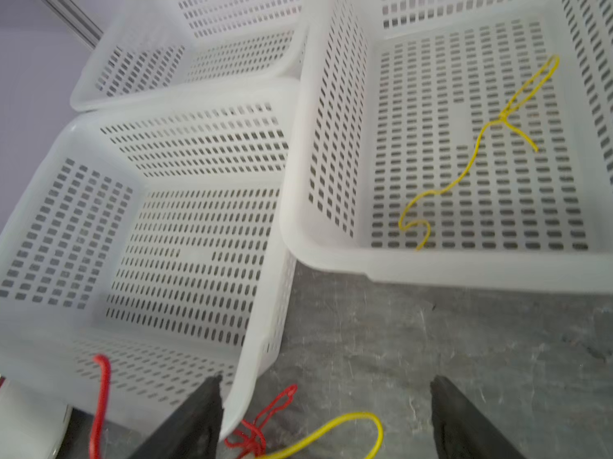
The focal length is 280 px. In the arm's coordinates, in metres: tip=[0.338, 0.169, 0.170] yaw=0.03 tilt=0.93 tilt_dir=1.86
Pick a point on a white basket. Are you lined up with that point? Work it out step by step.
White basket: at (137, 266)
Going straight down, the gripper lands at: (384, 376)
Gap right in the picture ≈ -0.308 m
Gap up in the picture ≈ 0.122 m
Picture right, in the arm's axes = (cos(yaw), sin(yaw)) = (cos(0.03), sin(0.03)) = (1.000, 0.030)
Picture up, in the arm's axes = (-sin(yaw), cos(yaw)) = (-0.030, 1.000)
Move = gap right × picture right + gap up × picture up = -0.308 × (1.000, 0.030) + 0.122 × (-0.030, 1.000) = (-0.312, 0.113) m
New position = tip + move = (0.338, 0.169) + (-0.312, 0.113) = (0.026, 0.282) m
Length of the move = √((-0.312)² + 0.113²) = 0.332 m
Lined up (within 0.02 m)? 0.332 ≥ 0.02, so no
